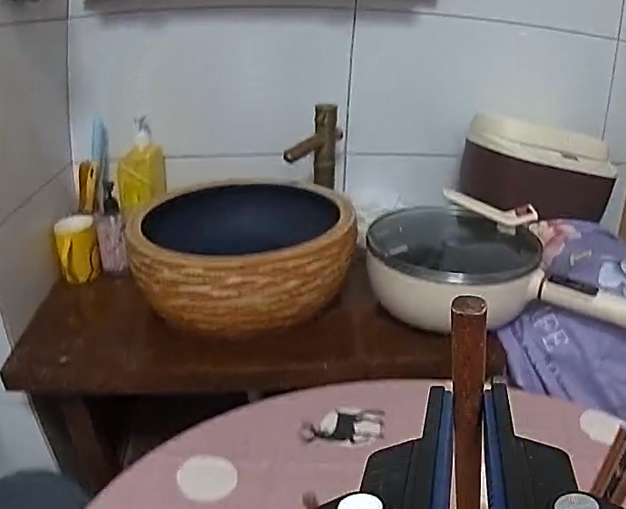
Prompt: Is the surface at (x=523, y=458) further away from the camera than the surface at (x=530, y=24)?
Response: No.

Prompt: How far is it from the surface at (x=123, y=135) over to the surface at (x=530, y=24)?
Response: 34.8 inches.

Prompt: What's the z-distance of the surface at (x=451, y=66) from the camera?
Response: 42.6 inches.

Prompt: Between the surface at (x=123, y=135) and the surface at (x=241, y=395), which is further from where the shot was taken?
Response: The surface at (x=123, y=135).

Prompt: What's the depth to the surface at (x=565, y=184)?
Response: 36.7 inches.

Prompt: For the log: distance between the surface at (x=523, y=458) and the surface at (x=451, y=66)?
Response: 43.7 inches.

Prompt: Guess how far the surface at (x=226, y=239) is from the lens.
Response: 40.8 inches.

